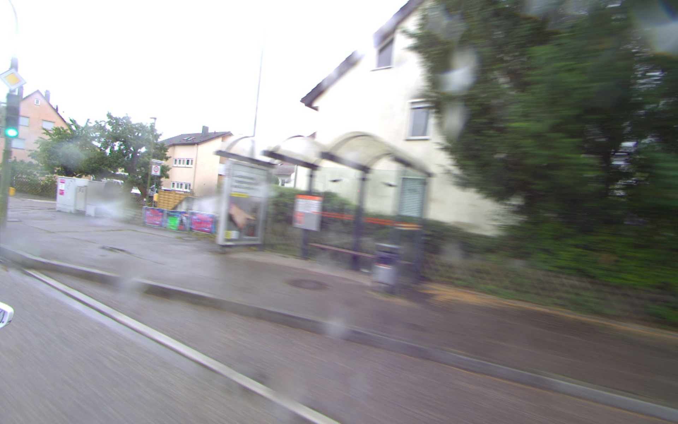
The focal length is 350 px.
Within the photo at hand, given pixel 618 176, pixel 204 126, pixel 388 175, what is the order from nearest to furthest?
pixel 618 176 < pixel 388 175 < pixel 204 126

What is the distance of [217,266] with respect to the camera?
7.00 meters

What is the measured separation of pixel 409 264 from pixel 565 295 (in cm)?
289

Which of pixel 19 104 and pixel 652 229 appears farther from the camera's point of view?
pixel 19 104

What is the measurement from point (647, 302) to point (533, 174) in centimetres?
271

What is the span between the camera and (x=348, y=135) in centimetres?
625

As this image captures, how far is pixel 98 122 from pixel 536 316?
36.6 meters

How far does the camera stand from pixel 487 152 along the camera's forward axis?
6102mm

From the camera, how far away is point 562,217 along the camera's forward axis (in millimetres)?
6582

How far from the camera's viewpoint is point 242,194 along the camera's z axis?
8.78 m

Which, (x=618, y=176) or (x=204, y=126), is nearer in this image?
(x=618, y=176)

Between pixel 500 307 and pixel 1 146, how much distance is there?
54.2 m

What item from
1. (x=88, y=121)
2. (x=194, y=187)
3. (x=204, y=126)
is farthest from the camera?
(x=204, y=126)

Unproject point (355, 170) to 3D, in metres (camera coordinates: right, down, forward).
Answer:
(0.32, -1.08, 7.64)

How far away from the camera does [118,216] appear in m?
14.6

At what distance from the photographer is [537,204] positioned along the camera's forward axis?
6475mm

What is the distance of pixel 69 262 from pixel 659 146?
871 cm

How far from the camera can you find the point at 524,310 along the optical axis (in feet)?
19.9

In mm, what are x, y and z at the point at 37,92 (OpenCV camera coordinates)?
(-35582, -14611, 40941)

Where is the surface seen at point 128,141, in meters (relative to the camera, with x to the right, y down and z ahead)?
(-17.84, -6.44, 29.24)

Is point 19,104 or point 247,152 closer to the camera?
point 247,152

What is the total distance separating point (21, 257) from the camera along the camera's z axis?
608 cm

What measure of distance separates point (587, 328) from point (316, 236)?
6180 mm
